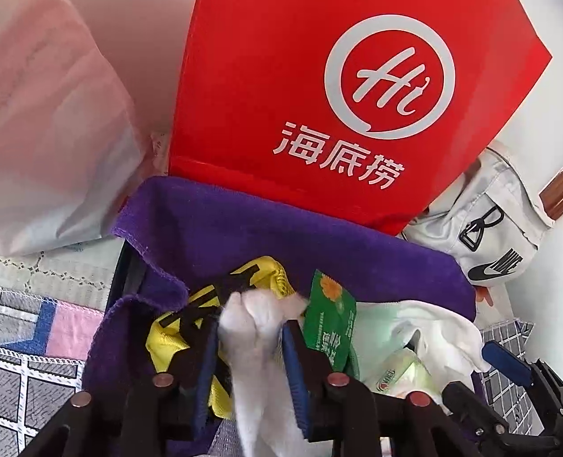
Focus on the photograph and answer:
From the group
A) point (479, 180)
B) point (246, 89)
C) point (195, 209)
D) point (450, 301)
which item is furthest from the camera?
point (450, 301)

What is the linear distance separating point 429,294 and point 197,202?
0.829 ft

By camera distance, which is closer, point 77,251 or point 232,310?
point 232,310

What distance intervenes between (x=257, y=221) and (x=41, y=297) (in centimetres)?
16.4

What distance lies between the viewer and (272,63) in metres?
0.127

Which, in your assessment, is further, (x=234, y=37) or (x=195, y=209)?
(x=195, y=209)

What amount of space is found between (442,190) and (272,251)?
0.161 metres

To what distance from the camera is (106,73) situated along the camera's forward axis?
111 millimetres

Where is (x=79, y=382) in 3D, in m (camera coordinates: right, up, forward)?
(-0.117, -0.088, 0.109)

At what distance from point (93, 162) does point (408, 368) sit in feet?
0.801

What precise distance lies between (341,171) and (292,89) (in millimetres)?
72

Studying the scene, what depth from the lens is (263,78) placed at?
0.134m

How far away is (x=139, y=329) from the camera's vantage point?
0.415 ft

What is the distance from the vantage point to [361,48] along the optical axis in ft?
0.387

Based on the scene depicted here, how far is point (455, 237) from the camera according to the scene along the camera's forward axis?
269 millimetres

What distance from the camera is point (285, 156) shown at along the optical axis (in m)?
0.179

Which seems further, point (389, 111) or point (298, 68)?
point (389, 111)

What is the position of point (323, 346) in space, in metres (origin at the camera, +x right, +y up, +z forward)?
(0.027, -0.070, 0.154)

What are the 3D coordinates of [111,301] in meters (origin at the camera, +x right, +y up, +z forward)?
(-0.088, -0.037, 0.120)

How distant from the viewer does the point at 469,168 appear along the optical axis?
233 millimetres

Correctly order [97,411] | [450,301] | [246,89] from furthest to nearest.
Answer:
1. [450,301]
2. [246,89]
3. [97,411]

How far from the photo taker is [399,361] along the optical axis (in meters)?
0.167
